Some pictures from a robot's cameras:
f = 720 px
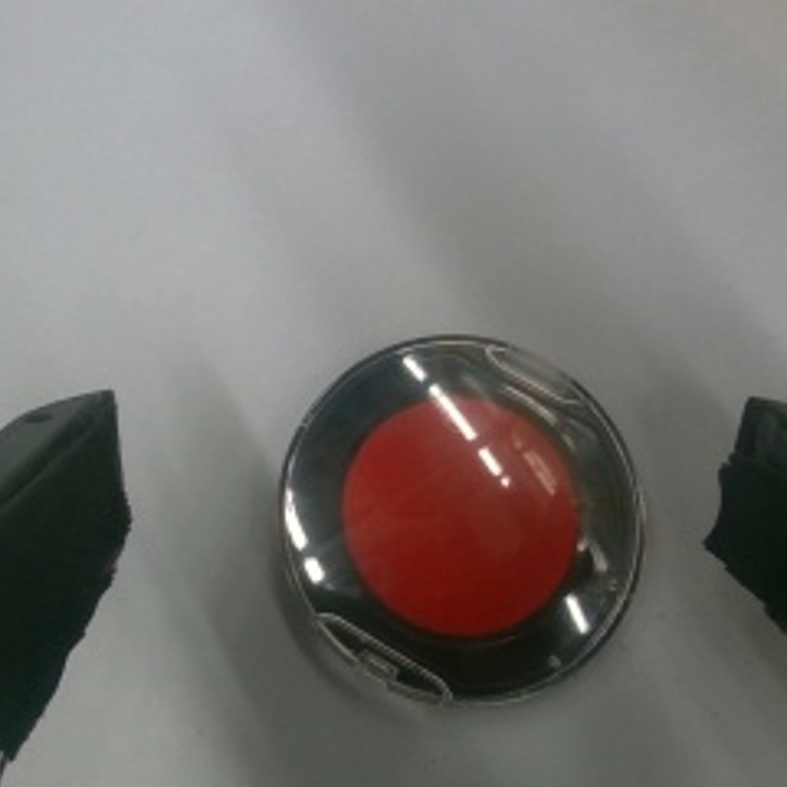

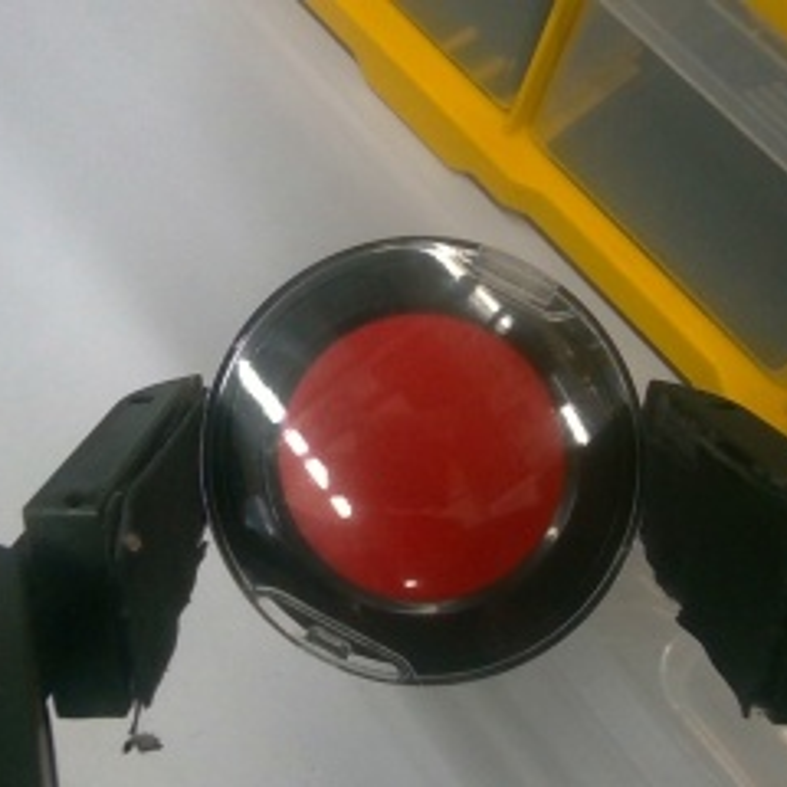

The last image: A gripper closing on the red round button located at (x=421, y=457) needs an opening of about 3 centimeters.
